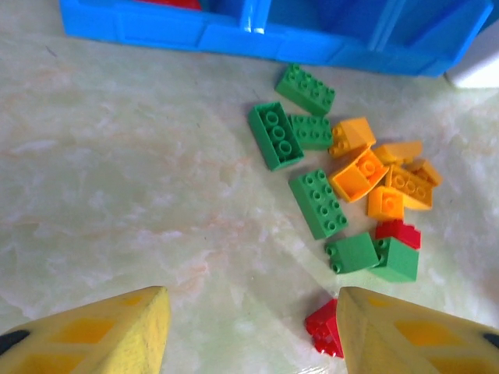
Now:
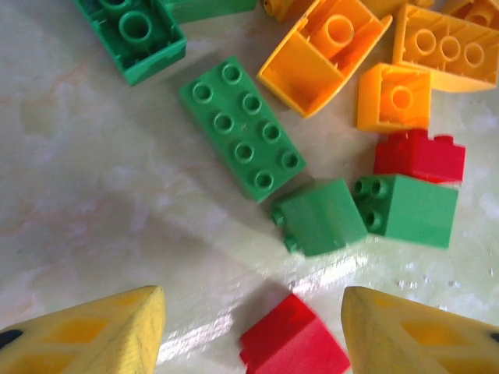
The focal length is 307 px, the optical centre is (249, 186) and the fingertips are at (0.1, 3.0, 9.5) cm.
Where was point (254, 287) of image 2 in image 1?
[314, 290]
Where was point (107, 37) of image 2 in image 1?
[275, 149]
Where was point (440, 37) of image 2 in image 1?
[406, 181]
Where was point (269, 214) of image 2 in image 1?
[326, 249]
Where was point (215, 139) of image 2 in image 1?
[312, 202]
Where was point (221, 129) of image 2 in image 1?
[315, 198]
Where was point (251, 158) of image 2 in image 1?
[326, 214]
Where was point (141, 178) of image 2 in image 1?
[267, 215]
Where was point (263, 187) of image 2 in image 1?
[331, 229]
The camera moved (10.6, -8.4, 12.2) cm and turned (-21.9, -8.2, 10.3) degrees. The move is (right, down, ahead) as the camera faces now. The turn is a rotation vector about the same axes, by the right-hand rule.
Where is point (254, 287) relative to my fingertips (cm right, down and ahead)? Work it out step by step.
Same point in image 1: (314, 290)
Lens distortion: small
Corrected for the turn = (314, 290) rotated by (21.9, 8.2, -10.3) degrees = (365, 154)
Disparity in y = 154 − 287 = -133 px
Pixels from centre = 154 − 186 = -32 px
Depth = (focal length × move down − pixels from centre × move ahead) ÷ disparity = (307 × (-8.4) − (-32) × 12.2) ÷ (-133) = (-2578.8 − (-390.4)) ÷ (-133) = -2188.4 ÷ (-133) = 16.5 cm
Right of the camera = (x − centre x) × depth ÷ focal length = (254 − 249) × 16.5 ÷ 307 = 0.3 cm
Down from the camera = (y − centre y) × depth ÷ focal length = (287 − 186) × 16.5 ÷ 307 = 5.4 cm
Offset = (right, down, depth) − fingertips = (0.3, 5.4, 16.5) − (0.1, 3.0, 9.5) = (0.2, 2.4, 7.0) cm
Between the fingers? no
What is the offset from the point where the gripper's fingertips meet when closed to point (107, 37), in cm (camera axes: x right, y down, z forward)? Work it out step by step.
Same point in image 1: (275, 149)
Lens distortion: small
Corrected for the turn = (275, 149) rotated by (21.9, 8.2, -10.3) degrees = (307, 6)
Disparity in x = 307 − 107 = 200 px
Pixels from centre = 307 − 249 = 58 px
Depth = (focal length × move right − pixels from centre × move ahead) ÷ disparity = (307 × 10.6 − 58 × 12.2) ÷ 200 = (3254.2 − 707.6) ÷ 200 = 2546.6 ÷ 200 = 12.7 cm
Right of the camera = (x − centre x) × depth ÷ focal length = (107 − 249) × 12.7 ÷ 307 = -5.9 cm
Down from the camera = (y − centre y) × depth ÷ focal length = (37 − 186) × 12.7 ÷ 307 = -6.2 cm
Offset = (right, down, depth) − fingertips = (-5.9, -6.2, 12.7) − (0.1, 3.0, 9.5) = (-6.0, -9.2, 3.2) cm
Between the fingers? no
